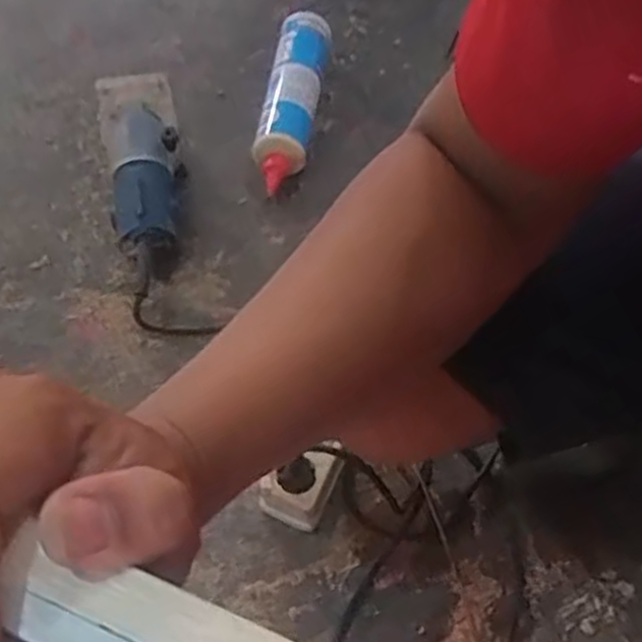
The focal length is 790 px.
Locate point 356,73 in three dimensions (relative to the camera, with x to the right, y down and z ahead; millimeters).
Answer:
(47, -325, 1093)

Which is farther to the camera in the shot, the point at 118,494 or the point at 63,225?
the point at 63,225

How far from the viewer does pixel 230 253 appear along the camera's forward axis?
0.928 metres

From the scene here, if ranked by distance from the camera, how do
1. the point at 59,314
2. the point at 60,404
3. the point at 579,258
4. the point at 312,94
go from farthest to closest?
the point at 312,94, the point at 59,314, the point at 579,258, the point at 60,404

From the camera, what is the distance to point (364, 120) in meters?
1.061

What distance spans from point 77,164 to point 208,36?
0.912 ft

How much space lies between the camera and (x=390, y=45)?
3.670ft

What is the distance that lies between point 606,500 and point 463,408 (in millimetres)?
426

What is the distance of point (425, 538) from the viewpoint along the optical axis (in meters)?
0.754

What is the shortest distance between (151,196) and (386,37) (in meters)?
0.455

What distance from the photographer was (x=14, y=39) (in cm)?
110.2

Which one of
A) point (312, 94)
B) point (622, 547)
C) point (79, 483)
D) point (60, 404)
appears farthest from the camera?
point (312, 94)

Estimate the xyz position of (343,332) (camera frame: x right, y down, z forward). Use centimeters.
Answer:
(1.0, 0.6, 34.5)

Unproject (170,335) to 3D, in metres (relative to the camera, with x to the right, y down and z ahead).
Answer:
(-0.167, 0.018, 0.874)

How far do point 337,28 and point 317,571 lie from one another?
2.462 feet

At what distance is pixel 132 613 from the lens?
0.625 feet

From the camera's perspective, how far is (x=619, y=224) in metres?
0.464

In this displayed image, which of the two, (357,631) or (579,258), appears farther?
(357,631)

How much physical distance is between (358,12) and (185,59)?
0.820 feet

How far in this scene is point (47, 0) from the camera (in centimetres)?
114.4

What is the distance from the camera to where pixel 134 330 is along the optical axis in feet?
2.855

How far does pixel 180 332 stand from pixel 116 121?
25.9 cm

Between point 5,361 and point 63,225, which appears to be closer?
point 5,361
